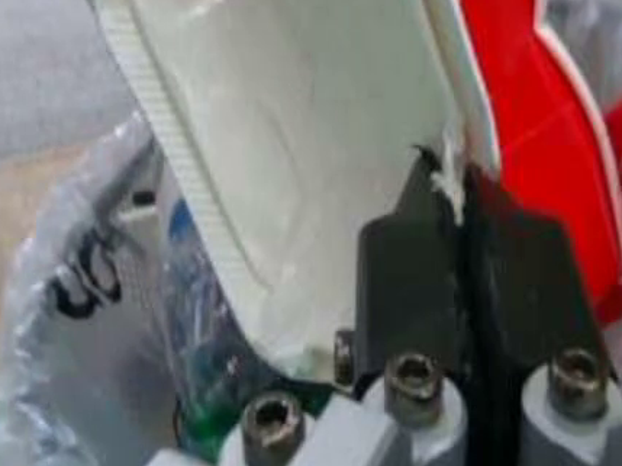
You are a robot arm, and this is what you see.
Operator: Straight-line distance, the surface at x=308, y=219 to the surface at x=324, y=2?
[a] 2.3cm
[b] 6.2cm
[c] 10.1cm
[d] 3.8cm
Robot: [d]
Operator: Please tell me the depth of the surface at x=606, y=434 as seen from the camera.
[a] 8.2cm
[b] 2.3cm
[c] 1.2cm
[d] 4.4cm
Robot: [a]
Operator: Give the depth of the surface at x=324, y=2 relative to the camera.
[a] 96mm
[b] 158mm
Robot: [b]
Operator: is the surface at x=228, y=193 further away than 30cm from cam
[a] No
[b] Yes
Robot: [a]
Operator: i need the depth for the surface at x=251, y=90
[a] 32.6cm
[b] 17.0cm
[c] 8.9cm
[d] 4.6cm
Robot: [b]
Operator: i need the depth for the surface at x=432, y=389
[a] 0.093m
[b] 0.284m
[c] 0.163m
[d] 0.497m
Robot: [a]
